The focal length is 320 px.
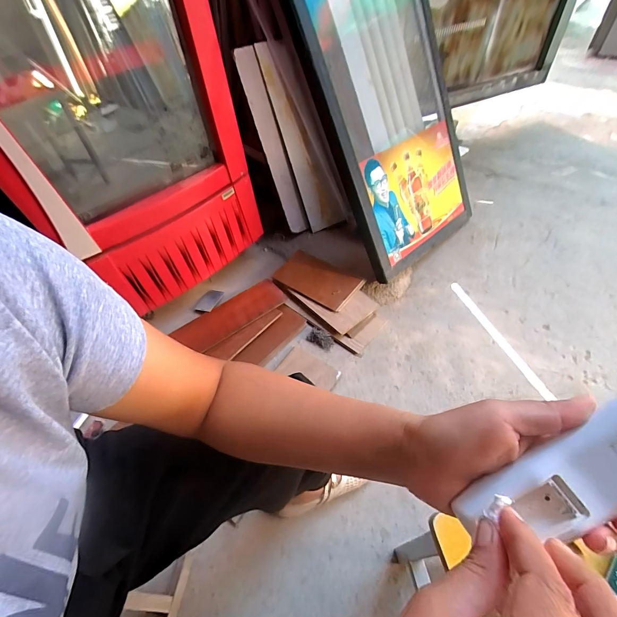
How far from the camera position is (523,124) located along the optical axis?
1.933m

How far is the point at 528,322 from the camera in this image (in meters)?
0.927

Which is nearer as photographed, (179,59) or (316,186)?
(316,186)

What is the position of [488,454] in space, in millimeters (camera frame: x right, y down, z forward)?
(113, 91, 202)

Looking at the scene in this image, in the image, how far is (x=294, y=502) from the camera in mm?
674

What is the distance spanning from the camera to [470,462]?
0.205 meters

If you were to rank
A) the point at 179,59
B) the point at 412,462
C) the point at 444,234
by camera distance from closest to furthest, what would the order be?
1. the point at 412,462
2. the point at 444,234
3. the point at 179,59

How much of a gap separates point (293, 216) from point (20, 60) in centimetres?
201.6

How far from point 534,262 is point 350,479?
97.6 centimetres

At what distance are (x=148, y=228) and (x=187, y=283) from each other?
8.33 inches

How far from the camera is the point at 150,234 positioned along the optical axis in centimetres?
86.0

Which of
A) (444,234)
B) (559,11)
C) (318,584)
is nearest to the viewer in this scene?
(318,584)

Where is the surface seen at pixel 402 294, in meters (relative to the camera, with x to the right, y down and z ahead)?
(0.319, -0.048, 1.097)

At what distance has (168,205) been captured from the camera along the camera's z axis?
0.868 m

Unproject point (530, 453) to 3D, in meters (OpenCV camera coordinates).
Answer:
(0.142, 0.093, 0.206)

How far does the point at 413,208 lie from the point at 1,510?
45.92 inches

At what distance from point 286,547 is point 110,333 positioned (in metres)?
0.680

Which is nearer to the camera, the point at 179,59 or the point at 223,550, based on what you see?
the point at 223,550

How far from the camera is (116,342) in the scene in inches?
8.69

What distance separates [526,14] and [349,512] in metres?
2.333

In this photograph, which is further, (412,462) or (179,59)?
(179,59)

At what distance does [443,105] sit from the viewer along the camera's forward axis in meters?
1.120

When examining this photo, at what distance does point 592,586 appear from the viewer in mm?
151
